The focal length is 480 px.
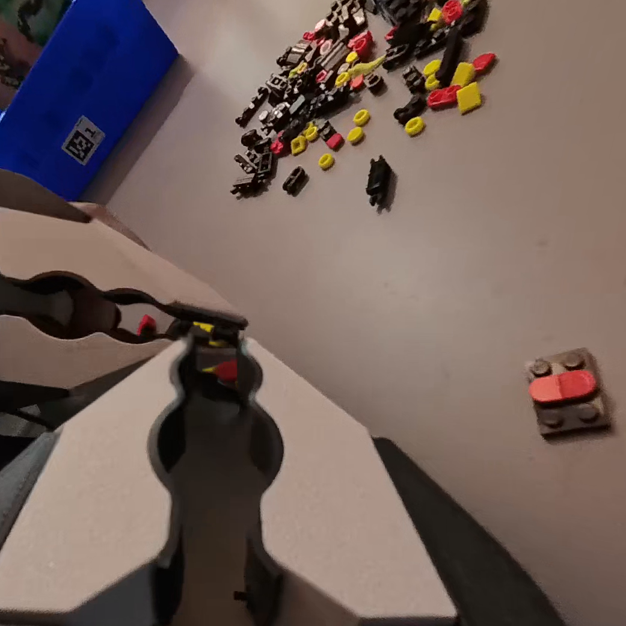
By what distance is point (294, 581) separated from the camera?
64 millimetres

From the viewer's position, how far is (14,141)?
1.500 feet

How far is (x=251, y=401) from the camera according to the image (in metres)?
0.125

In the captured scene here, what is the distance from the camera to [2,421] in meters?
0.321

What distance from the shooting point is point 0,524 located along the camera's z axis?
6.3cm

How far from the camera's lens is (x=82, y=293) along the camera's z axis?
191 mm

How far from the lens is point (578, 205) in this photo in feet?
0.619
